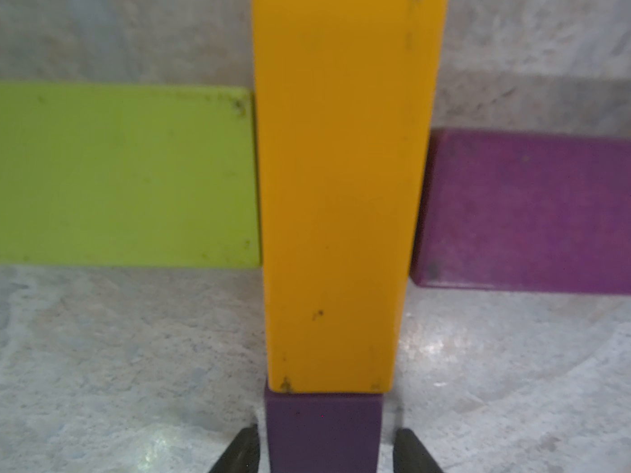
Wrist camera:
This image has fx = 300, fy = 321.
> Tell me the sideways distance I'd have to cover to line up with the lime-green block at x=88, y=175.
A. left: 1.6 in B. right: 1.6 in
A
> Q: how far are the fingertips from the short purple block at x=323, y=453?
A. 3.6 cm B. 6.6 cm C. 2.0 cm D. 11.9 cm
C
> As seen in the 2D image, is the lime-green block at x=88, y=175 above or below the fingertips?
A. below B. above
B
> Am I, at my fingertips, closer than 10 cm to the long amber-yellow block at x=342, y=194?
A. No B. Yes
B
